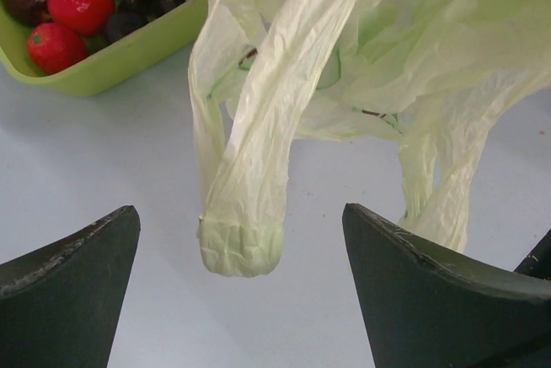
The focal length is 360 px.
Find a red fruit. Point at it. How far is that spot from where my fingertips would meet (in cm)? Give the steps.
Where the fingertips would meet: at (239, 213), depth ≈ 14.9 cm
Red fruit: at (56, 46), depth ≈ 43.3 cm
Forward = object depth - fingertip depth = 43.3 - 14.9 = 28.4 cm
Right of the fingertips ≈ -22.4 cm
Down from the fingertips ≈ -16.4 cm
Straight-line distance = √(forward² + right² + down²) = √(28.4² + (-22.4)² + (-16.4)²) = 39.7 cm
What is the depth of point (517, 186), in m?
0.36
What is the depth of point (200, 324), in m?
0.36
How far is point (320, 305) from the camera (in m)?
0.35
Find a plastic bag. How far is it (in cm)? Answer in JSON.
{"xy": [386, 58], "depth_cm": 18.6}
